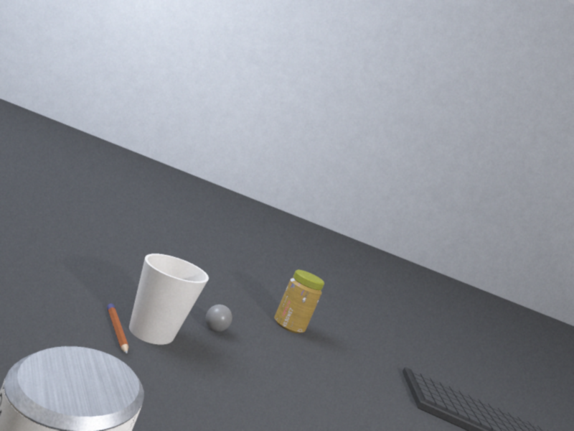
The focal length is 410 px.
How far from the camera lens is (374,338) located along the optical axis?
3.010 feet

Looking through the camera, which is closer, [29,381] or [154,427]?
[29,381]

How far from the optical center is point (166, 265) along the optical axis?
56.4 centimetres

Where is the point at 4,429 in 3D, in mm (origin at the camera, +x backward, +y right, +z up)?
(-181, -125, -95)

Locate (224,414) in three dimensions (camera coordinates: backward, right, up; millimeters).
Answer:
(-435, -66, -211)

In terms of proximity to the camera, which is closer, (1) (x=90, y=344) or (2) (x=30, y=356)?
(2) (x=30, y=356)

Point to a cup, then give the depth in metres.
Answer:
(165,297), 0.497 metres

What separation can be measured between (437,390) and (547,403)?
0.475 meters

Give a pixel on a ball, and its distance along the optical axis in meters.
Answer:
(218,317), 0.602 meters

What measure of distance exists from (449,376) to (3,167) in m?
1.181

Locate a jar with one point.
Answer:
[299,302]

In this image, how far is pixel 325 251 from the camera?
6.385ft

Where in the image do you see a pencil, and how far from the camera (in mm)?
[118, 327], 498 mm

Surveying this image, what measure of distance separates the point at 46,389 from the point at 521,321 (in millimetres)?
2823

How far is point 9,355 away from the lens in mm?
388

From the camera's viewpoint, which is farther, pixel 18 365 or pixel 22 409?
pixel 18 365

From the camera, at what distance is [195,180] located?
2.696 metres

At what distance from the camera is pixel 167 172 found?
8.105ft

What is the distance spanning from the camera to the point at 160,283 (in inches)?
19.41

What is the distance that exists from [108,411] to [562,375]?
1638 millimetres

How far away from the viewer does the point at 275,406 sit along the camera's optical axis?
488mm
